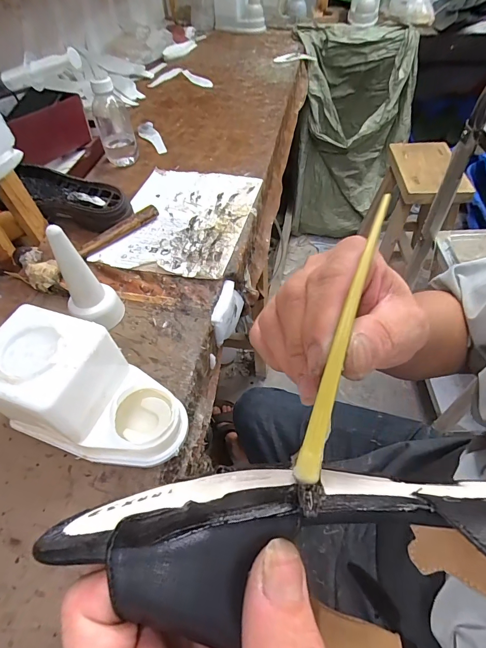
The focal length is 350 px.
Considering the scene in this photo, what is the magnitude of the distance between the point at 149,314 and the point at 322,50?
1.288m

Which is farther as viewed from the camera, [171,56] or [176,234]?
[171,56]

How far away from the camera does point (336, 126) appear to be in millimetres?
1303

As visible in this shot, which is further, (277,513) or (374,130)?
(374,130)

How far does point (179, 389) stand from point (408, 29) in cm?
135.3

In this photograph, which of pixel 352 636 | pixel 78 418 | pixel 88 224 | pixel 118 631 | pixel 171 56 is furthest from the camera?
pixel 171 56

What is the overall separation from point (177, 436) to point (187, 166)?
0.612m

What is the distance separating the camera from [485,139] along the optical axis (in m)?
0.716

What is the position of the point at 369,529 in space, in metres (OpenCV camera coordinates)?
(0.153, 0.249, 0.427)

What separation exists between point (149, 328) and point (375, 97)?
4.372 ft

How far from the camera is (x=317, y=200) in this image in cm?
148.5

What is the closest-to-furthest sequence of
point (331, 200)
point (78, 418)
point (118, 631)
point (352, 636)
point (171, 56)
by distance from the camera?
point (118, 631)
point (352, 636)
point (78, 418)
point (171, 56)
point (331, 200)

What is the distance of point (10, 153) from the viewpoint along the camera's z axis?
0.500m

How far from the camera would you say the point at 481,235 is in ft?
2.942

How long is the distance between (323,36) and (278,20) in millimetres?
228

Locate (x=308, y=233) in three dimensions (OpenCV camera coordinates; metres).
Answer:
(0.292, -0.409, 1.589)

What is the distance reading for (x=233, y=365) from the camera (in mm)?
1229

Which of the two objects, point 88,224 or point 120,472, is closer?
point 120,472

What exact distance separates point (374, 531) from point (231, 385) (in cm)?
79.3

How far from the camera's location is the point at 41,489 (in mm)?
375

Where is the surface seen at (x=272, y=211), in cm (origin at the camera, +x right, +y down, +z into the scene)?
(6.6, -25.1, 78.8)

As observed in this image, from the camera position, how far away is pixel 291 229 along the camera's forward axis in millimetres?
1572

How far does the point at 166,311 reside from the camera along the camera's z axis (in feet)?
1.693
